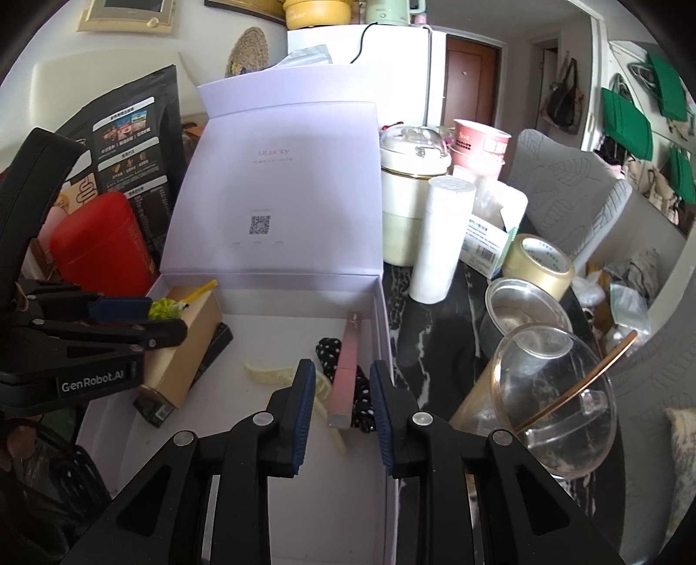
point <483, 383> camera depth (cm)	11
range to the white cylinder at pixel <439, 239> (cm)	23
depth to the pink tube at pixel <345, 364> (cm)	18
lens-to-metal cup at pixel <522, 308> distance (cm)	24
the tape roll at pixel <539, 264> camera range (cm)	26
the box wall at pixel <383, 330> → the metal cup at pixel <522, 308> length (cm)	17
